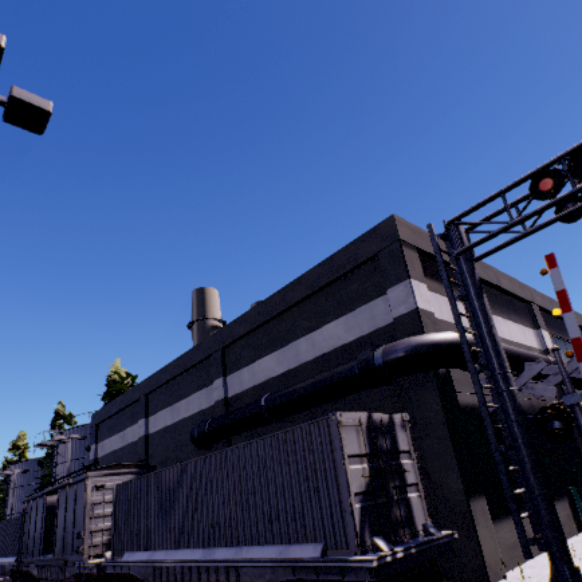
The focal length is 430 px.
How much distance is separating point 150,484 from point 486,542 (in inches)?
415

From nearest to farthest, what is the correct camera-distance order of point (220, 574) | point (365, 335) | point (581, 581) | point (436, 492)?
point (581, 581)
point (220, 574)
point (436, 492)
point (365, 335)

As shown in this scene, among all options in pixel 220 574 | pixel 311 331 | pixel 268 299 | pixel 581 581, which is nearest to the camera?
pixel 581 581

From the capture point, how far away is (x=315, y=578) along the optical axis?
8078 millimetres

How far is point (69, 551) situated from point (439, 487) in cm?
1627

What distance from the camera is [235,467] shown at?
1099 centimetres

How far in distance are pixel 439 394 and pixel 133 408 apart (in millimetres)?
22858

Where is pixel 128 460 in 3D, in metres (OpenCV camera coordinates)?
(-10.57, 11.16, 27.70)

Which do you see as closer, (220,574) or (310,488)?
(310,488)

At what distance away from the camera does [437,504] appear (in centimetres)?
1120

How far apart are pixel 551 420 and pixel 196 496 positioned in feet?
31.2

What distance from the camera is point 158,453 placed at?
24.6 metres

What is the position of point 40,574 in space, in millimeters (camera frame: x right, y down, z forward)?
(-12445, 14221, 20972)

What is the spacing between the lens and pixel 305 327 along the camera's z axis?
17.2 m

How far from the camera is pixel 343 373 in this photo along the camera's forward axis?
13.1 m

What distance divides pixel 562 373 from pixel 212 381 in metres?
15.9

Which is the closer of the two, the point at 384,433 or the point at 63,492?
the point at 384,433

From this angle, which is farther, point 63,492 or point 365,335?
point 63,492

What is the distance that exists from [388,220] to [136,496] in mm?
13117

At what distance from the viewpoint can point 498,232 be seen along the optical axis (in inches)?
401

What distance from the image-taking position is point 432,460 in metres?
11.6

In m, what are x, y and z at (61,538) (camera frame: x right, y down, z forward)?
(-10.42, 11.31, 19.18)

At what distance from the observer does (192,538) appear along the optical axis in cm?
1179
